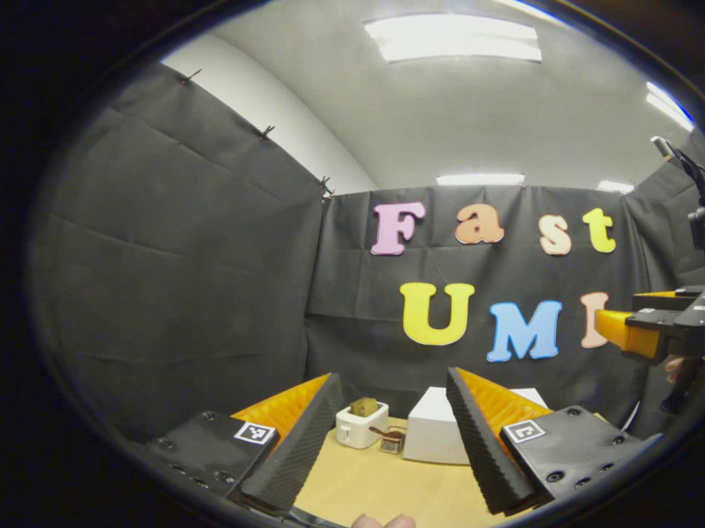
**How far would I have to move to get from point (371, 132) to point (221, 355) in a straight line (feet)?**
10.6 feet

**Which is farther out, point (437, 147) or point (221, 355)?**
point (437, 147)

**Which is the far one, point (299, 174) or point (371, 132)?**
point (371, 132)

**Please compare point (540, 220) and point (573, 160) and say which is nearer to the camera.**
point (540, 220)

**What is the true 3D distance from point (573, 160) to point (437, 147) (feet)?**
6.5 feet

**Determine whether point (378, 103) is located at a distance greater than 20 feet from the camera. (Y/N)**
N

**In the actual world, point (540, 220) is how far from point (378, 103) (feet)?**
7.9 feet

